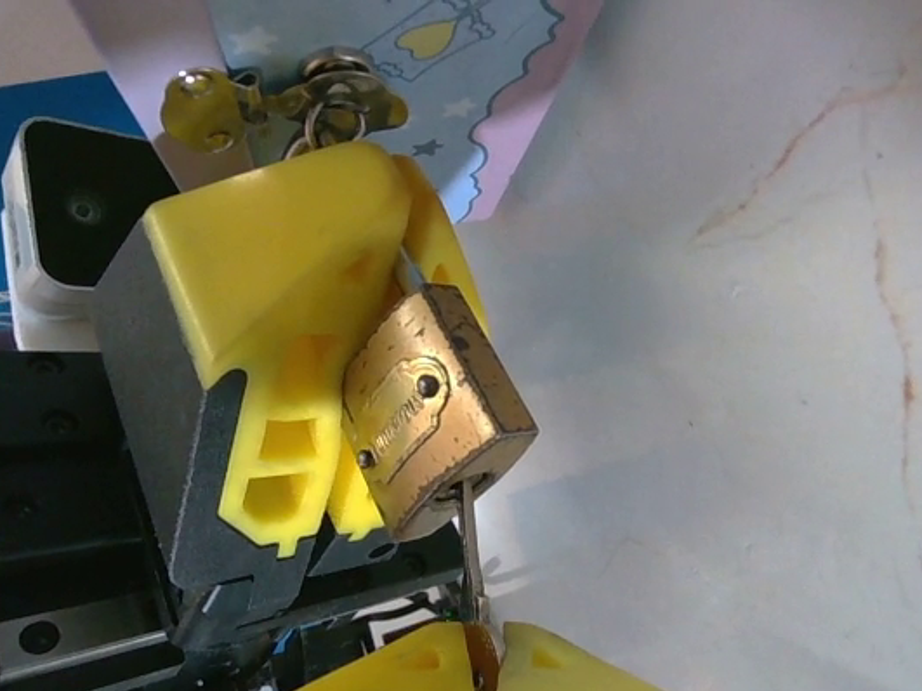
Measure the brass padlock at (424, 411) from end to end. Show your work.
Actual size ≈ 2.6 cm
Edge pixels: (377, 328), (464, 480)
Size in pixels = √((464 − 377)² + (480 − 328)²) = 175 px
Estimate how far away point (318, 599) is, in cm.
13.7
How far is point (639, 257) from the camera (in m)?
0.13
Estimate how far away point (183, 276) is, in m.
0.09
